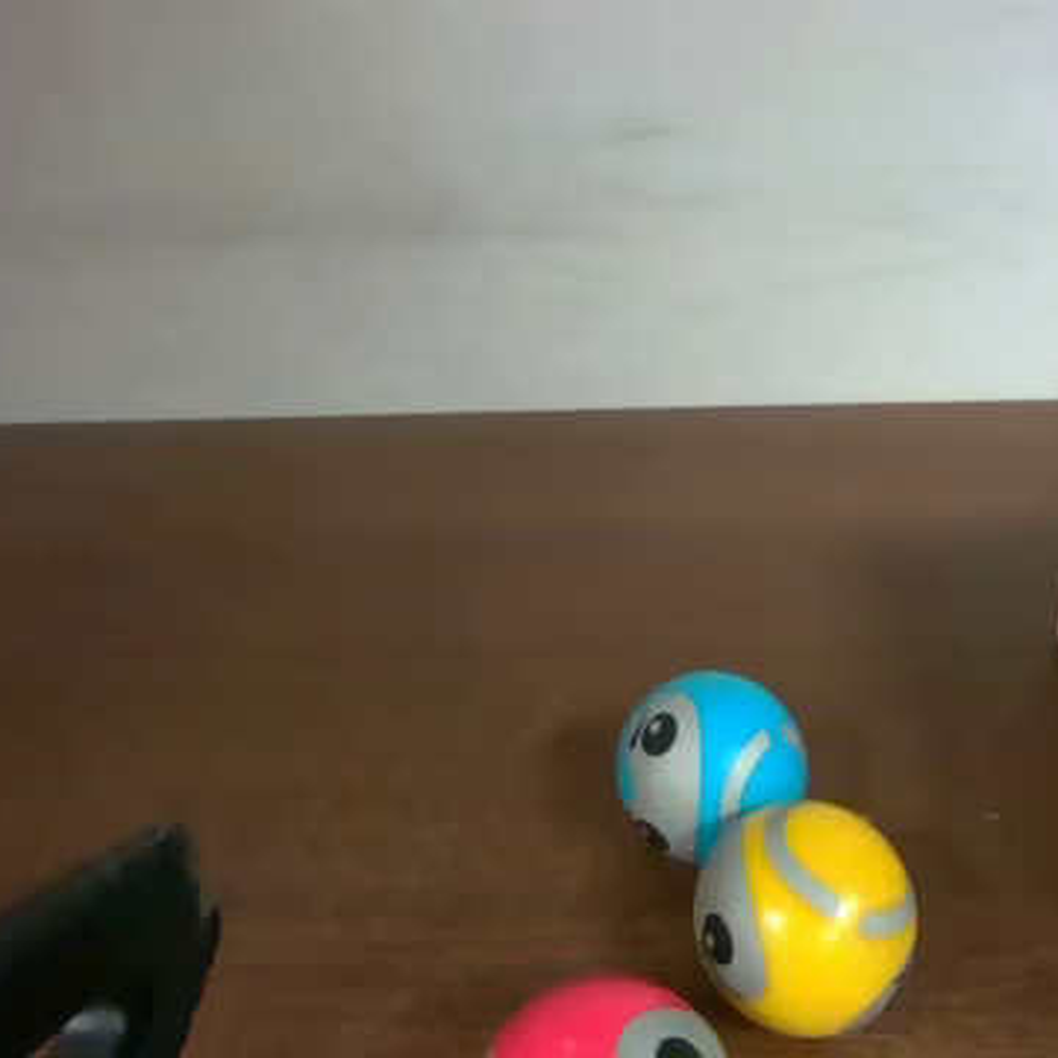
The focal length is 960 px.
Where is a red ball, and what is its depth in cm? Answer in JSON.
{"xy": [601, 1015], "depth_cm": 20.3}
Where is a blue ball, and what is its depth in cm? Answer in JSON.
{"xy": [712, 753], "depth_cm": 27.6}
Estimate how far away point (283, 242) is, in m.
0.579
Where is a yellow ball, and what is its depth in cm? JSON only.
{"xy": [803, 886], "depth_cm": 23.3}
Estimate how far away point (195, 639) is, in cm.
42.2
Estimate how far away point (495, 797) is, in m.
0.334
